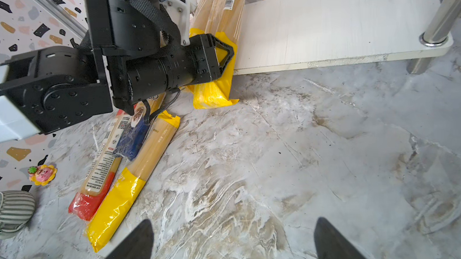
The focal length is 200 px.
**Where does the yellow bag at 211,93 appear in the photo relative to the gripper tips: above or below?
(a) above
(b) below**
a

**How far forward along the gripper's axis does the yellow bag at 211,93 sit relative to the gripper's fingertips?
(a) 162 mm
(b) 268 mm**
b

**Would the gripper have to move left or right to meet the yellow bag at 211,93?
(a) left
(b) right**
a

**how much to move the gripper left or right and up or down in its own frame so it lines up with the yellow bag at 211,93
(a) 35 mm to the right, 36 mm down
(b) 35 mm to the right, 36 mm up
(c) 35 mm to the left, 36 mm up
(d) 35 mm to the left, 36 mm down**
d

